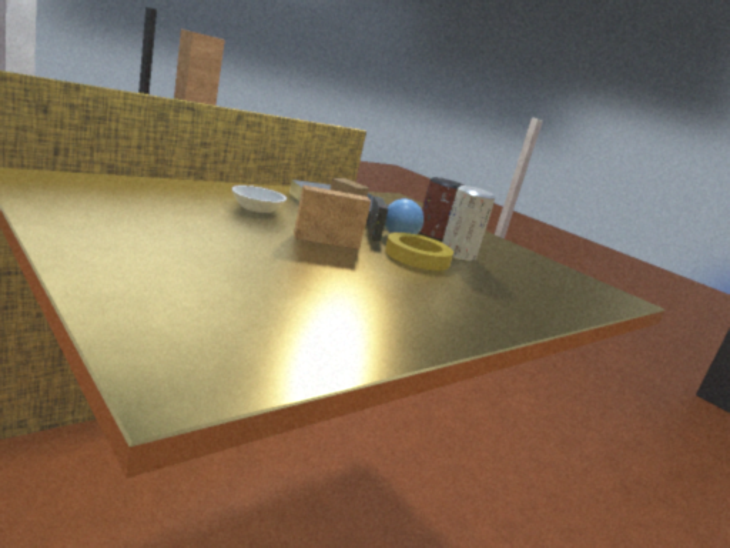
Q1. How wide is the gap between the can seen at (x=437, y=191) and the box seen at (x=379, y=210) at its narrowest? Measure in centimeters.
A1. 9.4

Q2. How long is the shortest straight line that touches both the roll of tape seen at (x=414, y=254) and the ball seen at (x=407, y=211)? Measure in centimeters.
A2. 1.1

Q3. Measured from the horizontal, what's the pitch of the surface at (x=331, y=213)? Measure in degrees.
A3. 90

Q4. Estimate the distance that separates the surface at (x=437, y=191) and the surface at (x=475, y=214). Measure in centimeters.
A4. 12.9

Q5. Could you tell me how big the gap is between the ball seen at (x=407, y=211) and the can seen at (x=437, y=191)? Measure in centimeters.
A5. 3.9

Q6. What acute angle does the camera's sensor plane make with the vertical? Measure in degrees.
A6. 19

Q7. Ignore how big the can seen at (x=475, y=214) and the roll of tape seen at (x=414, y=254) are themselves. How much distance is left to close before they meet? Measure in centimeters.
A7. 1.6

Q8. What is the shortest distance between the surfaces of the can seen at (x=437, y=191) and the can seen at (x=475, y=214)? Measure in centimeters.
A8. 4.7

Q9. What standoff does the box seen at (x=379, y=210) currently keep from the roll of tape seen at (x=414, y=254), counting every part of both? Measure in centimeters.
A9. 2.2

